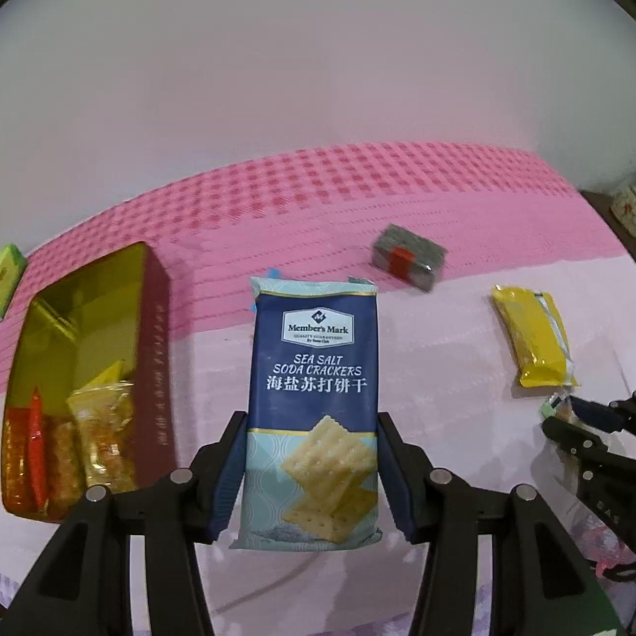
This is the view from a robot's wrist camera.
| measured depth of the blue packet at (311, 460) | 0.104 meters |
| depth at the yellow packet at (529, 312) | 0.202 meters |
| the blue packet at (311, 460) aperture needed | 0.049 meters |
